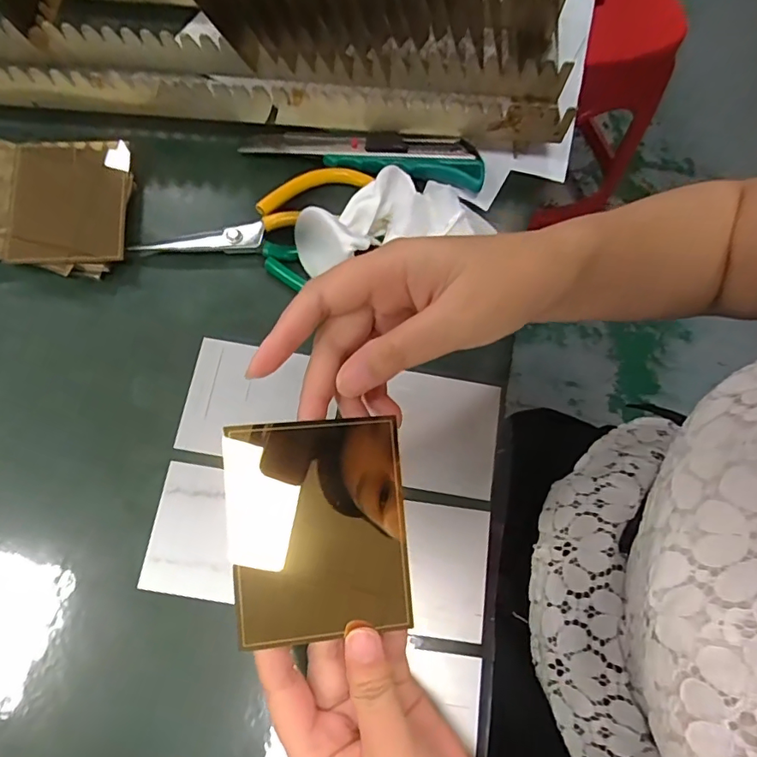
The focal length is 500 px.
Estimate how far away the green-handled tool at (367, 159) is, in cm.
38.3
